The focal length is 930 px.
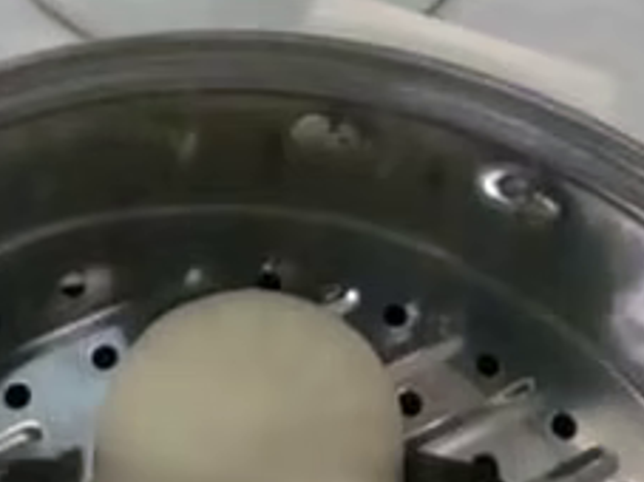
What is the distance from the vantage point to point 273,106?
22.7 centimetres

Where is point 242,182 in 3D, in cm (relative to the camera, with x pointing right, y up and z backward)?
(-2.3, 1.6, -25.3)

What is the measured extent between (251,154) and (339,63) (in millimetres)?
39

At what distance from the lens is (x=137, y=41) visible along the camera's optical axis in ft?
0.69

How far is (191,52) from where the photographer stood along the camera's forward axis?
0.21 meters

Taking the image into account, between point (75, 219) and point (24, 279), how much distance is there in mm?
22

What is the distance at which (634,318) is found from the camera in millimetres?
236

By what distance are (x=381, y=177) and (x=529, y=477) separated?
8.5 cm

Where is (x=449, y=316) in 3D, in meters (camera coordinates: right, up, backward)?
(0.033, -0.021, -0.260)

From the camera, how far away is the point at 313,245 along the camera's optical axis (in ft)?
0.86

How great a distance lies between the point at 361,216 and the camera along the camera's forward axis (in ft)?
0.85

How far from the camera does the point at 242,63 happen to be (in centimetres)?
21.6

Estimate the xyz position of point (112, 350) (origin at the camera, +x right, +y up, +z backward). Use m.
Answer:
(-0.058, -0.030, -0.246)

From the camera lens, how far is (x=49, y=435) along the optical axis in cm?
23.5

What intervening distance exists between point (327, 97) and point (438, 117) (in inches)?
1.02

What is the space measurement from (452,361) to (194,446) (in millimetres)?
83

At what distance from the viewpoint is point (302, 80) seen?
0.22 meters
